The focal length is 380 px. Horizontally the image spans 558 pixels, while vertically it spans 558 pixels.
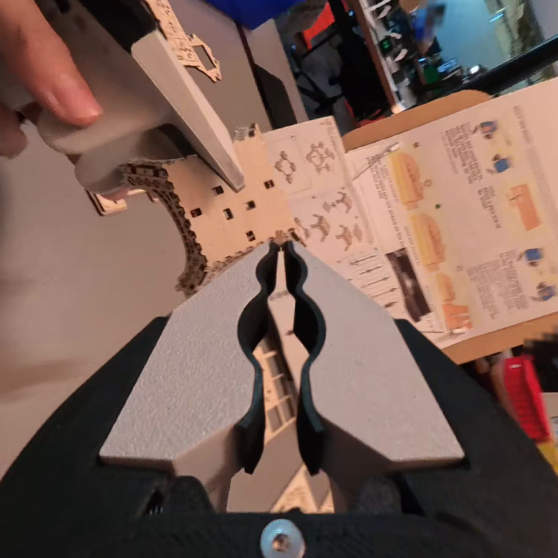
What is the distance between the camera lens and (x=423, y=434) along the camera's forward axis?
0.067m

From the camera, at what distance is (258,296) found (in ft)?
0.336

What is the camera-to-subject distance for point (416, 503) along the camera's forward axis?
0.191 feet

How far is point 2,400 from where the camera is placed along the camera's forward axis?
8.34 inches

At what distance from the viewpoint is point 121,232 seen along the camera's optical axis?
0.311 meters

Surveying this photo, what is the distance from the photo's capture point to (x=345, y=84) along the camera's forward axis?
2.449 metres

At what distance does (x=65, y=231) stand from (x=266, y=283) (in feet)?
0.696

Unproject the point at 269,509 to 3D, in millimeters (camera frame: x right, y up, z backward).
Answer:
(-8, -213, -351)

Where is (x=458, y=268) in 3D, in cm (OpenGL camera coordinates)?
(23.8, 1.4, -49.9)

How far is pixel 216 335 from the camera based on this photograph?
0.089m

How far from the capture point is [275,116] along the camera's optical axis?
0.638m

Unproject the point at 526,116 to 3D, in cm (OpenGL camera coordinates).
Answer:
(32.7, 21.4, -49.8)

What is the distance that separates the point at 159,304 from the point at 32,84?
8.14 inches

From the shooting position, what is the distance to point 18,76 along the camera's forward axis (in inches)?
5.37
